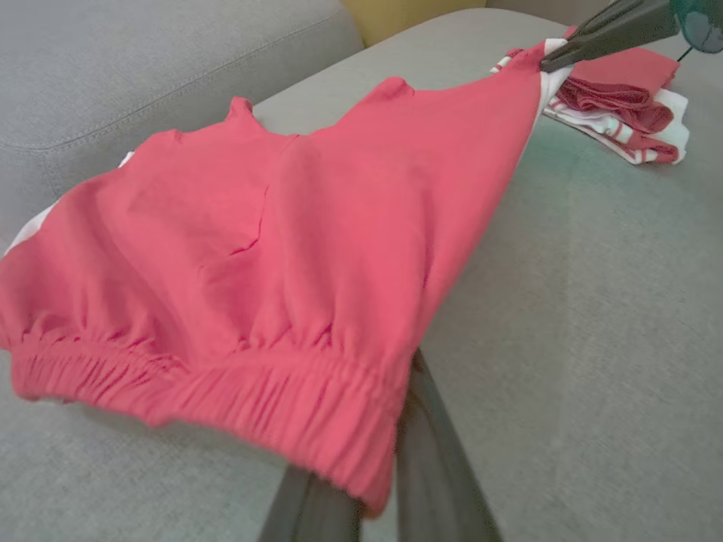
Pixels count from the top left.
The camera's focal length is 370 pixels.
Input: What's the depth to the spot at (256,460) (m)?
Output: 0.157 metres
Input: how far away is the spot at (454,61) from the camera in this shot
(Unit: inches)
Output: 15.8 inches
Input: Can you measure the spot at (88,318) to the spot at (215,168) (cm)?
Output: 13.3 centimetres
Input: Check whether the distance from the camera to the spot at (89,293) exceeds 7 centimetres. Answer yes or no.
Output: yes
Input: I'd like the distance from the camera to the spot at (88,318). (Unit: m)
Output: 0.153 metres
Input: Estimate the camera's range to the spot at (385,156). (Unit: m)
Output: 0.216 metres
